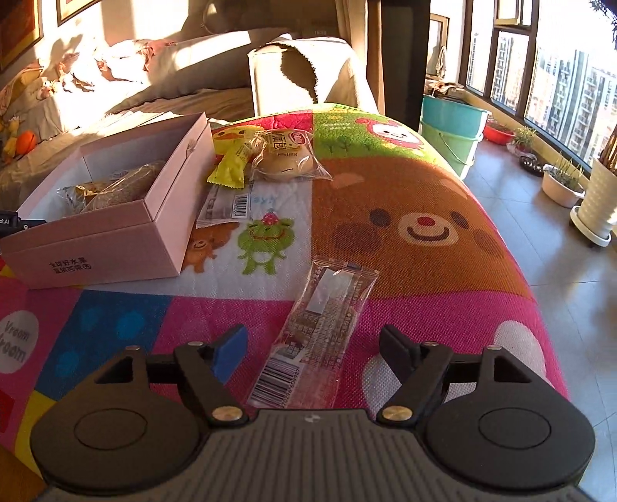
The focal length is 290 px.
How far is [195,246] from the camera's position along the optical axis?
22.2cm

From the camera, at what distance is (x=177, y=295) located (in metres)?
0.186

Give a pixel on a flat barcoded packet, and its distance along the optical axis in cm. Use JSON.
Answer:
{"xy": [228, 209], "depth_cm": 23.2}

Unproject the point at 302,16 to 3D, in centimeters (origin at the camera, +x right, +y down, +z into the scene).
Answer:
(-4.5, -109.5, 94.4)

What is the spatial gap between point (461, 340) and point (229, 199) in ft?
0.699

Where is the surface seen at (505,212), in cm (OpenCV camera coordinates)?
(97.7, -24.7, 120.5)

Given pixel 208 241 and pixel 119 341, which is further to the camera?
pixel 208 241

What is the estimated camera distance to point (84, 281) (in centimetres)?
18.0

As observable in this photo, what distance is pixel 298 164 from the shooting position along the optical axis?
0.269 m

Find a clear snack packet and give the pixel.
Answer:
(320, 332)

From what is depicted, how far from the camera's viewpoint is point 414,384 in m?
0.068

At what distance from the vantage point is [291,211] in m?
0.250

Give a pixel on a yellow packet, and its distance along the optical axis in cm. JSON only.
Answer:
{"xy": [231, 162], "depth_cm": 26.4}

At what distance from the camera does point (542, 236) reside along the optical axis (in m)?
1.076

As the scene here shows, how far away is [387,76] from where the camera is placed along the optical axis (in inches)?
38.15

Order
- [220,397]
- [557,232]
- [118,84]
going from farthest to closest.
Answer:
[557,232]
[118,84]
[220,397]

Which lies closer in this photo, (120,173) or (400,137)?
(120,173)

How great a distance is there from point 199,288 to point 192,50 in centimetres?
130.9

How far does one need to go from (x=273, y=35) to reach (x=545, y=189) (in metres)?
1.771

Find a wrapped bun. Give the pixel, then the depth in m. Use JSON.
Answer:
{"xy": [285, 158], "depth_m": 0.267}

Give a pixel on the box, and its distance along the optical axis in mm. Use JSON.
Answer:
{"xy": [116, 239], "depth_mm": 160}

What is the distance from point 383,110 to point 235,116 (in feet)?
2.070
